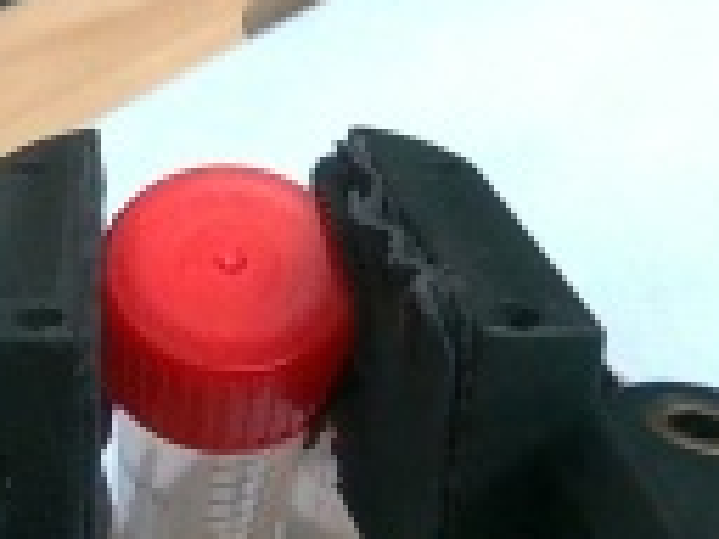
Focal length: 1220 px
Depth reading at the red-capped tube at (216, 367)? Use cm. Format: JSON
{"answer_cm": 8.7}
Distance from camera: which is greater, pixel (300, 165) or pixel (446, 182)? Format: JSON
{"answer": "pixel (300, 165)"}
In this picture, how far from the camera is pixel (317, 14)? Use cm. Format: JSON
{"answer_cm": 40.7}
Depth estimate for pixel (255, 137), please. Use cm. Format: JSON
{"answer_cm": 35.6}
